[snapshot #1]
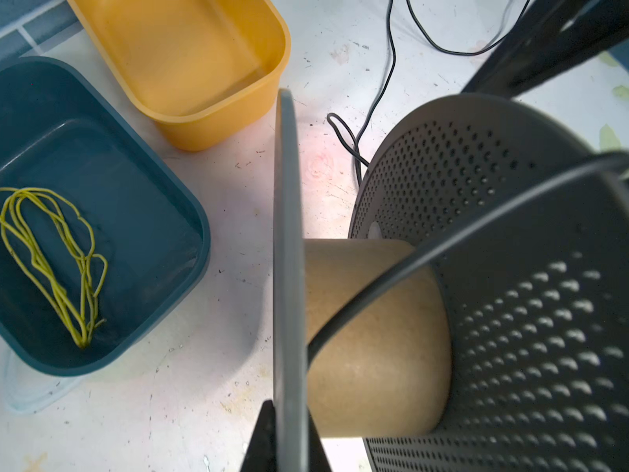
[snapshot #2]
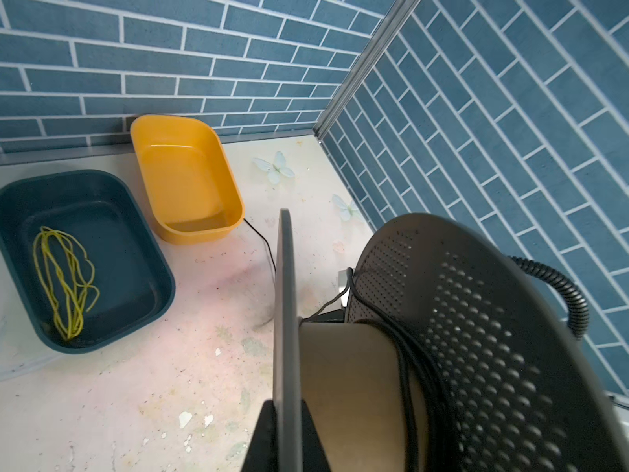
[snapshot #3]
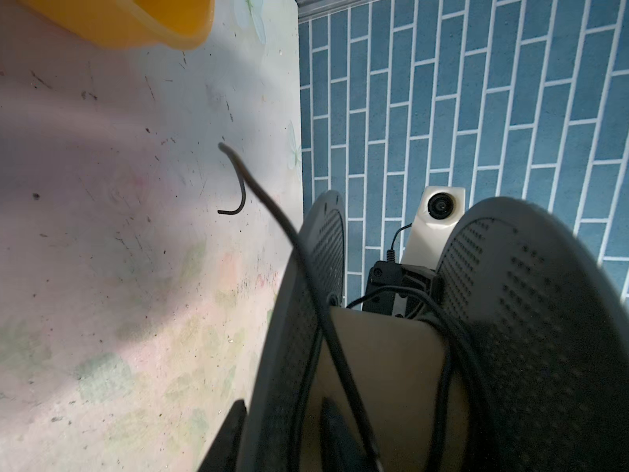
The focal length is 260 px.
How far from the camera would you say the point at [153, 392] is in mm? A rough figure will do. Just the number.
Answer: 203
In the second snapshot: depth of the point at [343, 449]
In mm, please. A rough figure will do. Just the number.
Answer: 90
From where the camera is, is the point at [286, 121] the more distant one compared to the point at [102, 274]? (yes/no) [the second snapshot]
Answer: Yes.
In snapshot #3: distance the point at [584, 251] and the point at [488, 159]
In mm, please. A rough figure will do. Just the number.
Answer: 560
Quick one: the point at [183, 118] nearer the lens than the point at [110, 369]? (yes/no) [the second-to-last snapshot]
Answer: No.
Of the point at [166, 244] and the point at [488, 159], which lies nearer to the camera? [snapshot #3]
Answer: point at [166, 244]
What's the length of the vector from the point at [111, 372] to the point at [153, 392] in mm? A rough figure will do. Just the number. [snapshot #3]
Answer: 49
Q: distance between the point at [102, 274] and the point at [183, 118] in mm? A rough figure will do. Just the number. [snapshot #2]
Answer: 316
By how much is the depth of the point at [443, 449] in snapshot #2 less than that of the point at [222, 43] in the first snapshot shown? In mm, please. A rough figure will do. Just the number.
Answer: 236
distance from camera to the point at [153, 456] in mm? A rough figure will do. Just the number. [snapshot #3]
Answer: 202
